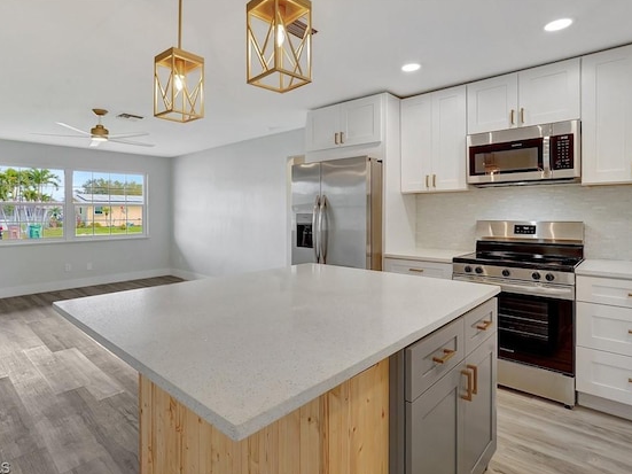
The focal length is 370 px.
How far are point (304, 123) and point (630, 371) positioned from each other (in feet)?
12.7

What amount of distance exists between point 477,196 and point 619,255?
1.12 m

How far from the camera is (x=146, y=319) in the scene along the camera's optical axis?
4.04ft

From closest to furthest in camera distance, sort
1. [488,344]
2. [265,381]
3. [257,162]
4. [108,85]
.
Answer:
[265,381] → [488,344] → [108,85] → [257,162]

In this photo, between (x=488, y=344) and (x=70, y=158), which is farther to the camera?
(x=70, y=158)

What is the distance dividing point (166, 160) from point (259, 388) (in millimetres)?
7528

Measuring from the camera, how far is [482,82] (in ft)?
10.5

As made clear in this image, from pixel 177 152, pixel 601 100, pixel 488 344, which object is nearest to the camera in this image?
pixel 488 344

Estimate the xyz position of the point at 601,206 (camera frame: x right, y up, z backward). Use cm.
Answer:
(217, 24, -296)

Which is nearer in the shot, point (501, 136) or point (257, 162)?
point (501, 136)

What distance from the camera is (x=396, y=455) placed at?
47.2 inches

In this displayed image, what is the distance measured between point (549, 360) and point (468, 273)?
0.77 metres

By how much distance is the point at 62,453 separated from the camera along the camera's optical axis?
6.42 ft

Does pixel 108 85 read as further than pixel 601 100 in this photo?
Yes

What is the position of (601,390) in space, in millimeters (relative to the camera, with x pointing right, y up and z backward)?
(1821, -984, -2476)

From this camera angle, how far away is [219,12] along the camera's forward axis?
214cm

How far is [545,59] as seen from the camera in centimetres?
283

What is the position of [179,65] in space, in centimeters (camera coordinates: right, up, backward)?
(-62, 77, -166)

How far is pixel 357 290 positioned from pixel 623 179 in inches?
85.9

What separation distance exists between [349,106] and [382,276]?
219 centimetres

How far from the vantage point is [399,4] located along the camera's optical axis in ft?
6.95

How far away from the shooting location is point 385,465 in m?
1.21

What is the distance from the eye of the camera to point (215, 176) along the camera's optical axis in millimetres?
6465
